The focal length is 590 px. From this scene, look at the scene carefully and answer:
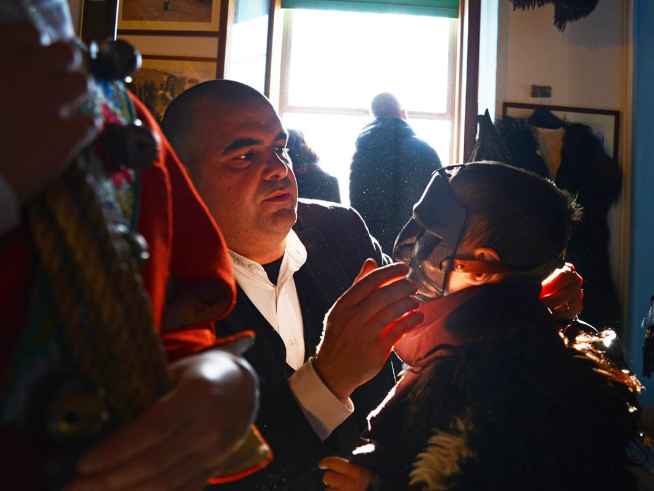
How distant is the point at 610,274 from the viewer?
283 centimetres

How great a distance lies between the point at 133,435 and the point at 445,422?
24.8 inches

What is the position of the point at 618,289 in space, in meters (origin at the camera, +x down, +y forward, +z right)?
(0.21, 2.88, 1.40)

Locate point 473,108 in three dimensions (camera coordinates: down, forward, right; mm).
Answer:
(-754, 3269, 806)

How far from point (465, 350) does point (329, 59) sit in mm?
3107

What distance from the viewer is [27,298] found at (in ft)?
1.25

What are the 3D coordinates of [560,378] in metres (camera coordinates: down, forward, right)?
(0.21, 0.93, 0.37)

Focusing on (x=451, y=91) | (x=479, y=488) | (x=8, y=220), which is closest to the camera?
(x=8, y=220)

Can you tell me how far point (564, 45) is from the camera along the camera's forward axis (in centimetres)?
301

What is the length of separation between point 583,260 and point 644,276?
1.20 ft

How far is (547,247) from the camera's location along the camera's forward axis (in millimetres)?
1068

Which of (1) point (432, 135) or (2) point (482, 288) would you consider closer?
(2) point (482, 288)

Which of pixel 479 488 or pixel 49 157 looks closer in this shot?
pixel 49 157

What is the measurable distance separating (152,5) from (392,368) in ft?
7.72

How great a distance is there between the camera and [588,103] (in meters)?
3.03

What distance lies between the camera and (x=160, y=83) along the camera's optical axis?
2968 mm

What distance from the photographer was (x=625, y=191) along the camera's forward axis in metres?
2.96

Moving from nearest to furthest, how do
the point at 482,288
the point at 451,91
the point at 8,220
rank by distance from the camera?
1. the point at 8,220
2. the point at 482,288
3. the point at 451,91

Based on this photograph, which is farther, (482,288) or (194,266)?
(482,288)

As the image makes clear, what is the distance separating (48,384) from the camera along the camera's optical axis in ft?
1.25

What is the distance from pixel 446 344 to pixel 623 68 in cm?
261

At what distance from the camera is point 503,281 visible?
1.06 metres

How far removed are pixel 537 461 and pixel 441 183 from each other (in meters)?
0.50
